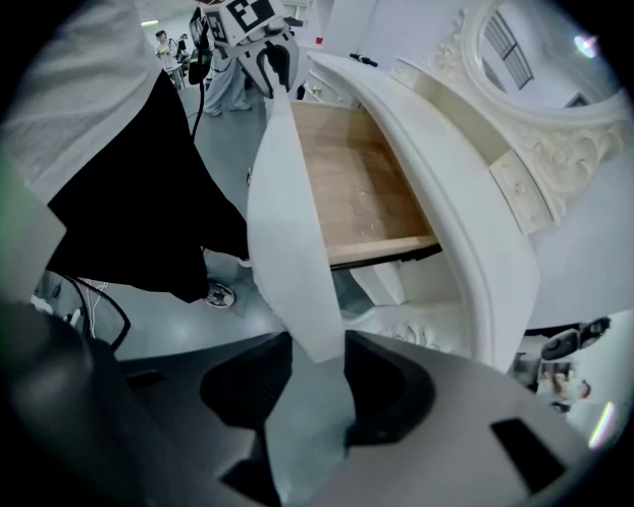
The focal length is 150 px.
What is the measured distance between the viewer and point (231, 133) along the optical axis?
105.9 centimetres

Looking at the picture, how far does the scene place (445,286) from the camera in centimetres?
15.6

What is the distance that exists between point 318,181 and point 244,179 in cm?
93.7

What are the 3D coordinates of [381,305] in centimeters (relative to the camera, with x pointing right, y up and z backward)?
(12.3, -10.0, -27.1)

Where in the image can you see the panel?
[287, 227]

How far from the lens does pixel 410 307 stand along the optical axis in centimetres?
20.0

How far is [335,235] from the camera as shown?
22.6 cm

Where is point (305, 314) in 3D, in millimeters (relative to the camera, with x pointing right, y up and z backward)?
(-7, -37, -90)

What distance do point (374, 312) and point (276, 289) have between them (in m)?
0.258

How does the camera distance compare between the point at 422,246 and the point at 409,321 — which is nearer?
the point at 422,246

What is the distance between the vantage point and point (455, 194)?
10.9 cm

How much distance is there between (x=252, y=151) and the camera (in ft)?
3.377

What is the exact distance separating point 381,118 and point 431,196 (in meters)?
0.138

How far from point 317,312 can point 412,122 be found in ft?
0.833

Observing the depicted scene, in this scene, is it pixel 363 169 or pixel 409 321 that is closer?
pixel 409 321

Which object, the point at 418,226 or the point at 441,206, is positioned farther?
the point at 418,226

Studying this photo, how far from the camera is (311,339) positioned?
91mm

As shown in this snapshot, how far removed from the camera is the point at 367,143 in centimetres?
31.4
